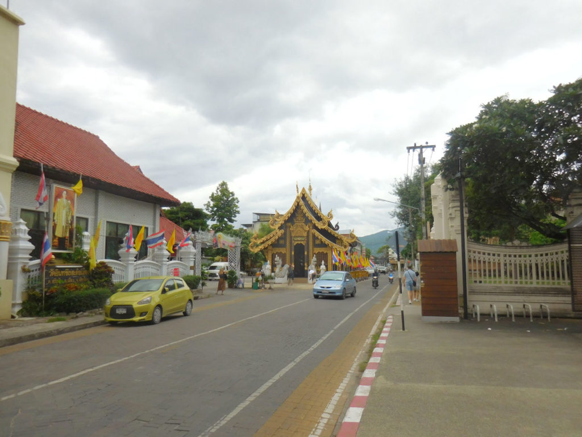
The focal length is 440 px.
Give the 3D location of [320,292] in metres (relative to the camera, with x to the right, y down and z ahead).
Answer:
(1.57, 3.91, 23.25)

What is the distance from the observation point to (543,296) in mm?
13070

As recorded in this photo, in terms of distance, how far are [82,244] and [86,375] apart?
39.5 ft

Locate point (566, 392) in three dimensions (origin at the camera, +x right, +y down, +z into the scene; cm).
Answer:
(365, 230, 584)

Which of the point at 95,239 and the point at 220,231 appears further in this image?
the point at 220,231

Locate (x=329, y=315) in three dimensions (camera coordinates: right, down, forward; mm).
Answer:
(1405, 3497, 15914)

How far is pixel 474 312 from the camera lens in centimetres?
1352

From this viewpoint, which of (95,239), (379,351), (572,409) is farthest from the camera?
(95,239)

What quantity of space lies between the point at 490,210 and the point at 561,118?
3.51m

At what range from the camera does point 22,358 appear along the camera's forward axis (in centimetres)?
861

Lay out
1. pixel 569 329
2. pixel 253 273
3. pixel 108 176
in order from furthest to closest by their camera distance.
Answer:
pixel 253 273 > pixel 108 176 > pixel 569 329

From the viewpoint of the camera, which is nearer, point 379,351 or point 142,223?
point 379,351

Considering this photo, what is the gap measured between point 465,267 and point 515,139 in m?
3.97

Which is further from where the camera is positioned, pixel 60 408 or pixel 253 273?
pixel 253 273

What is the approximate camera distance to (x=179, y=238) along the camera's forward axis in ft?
106

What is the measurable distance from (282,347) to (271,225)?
35.0 metres

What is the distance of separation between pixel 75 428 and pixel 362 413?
323 centimetres

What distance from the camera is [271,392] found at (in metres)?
6.25

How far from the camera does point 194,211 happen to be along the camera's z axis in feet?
155

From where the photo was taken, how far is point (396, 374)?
6.91m

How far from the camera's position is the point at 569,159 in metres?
12.3

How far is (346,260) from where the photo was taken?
4197 centimetres

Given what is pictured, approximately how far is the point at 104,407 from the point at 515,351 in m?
7.26
